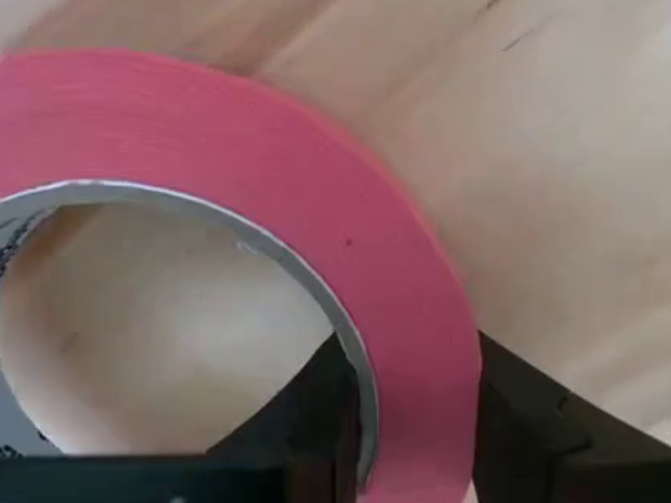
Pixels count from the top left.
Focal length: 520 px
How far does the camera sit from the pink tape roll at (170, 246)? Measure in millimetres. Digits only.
115

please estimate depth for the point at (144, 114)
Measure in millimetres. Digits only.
76

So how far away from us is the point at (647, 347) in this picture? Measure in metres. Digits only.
0.106

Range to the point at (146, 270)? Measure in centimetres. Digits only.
11.7

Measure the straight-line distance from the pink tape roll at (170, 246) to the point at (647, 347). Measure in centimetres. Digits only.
10.5

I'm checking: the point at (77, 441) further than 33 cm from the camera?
No.

